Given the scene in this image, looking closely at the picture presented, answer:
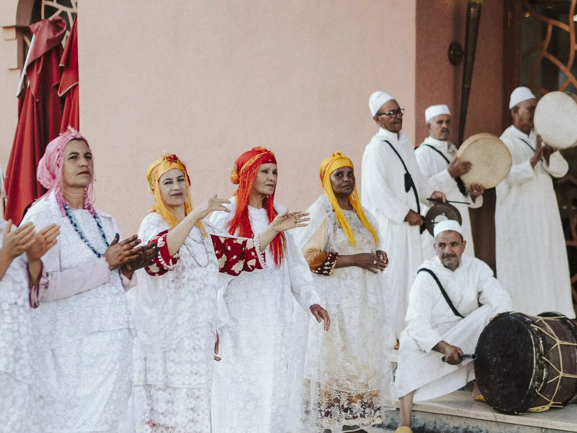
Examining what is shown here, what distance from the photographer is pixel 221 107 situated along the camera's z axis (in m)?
8.72

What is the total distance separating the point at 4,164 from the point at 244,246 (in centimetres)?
693

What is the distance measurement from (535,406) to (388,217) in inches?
66.7

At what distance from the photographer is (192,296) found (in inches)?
181

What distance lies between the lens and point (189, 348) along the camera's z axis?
4.54 metres

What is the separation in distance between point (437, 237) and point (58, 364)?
2.64 meters

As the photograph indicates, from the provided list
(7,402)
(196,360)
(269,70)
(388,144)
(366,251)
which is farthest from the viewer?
(269,70)

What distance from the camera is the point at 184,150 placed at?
899 cm

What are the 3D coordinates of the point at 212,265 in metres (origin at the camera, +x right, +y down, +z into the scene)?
(-0.33, 0.22, 4.70)

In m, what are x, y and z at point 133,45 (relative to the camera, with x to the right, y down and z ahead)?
(-1.35, -1.48, 9.36)

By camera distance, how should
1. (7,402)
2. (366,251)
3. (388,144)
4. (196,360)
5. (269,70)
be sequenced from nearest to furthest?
1. (7,402)
2. (196,360)
3. (366,251)
4. (388,144)
5. (269,70)

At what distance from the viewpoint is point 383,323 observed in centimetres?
575

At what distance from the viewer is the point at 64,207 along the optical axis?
418cm

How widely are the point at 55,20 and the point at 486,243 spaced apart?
472cm

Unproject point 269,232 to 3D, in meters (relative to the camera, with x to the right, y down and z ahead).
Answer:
(-0.09, 0.07, 4.95)

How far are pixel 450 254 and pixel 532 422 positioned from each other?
102 centimetres

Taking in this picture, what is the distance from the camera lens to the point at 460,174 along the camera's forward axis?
7047 mm

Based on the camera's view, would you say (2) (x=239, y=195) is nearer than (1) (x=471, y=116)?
Yes

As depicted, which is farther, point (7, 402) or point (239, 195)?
point (239, 195)

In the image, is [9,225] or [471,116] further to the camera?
[471,116]

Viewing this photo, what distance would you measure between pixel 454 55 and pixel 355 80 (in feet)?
2.46

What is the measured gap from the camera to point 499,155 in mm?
7115

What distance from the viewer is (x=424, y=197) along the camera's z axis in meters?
7.04
